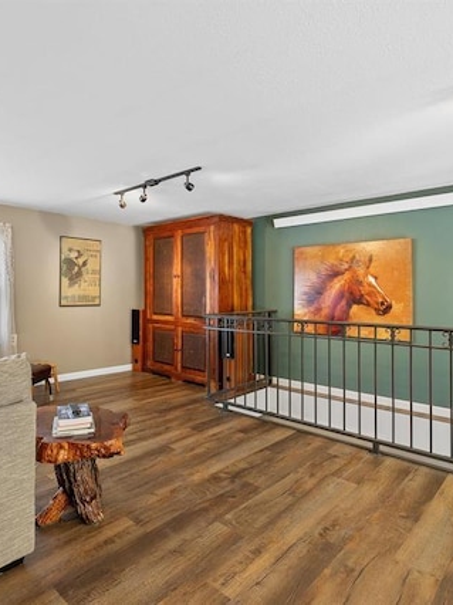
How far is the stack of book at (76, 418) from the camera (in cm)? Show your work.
Opposite edges: (52, 422), (95, 422)
True size ~ 21.9 cm
Size in the image = 95 - 52 = 43 px
Focal length ~ 370 px
Depth = focal length * true size / size in the image = 370 * 21.9 / 43 = 188.4 cm
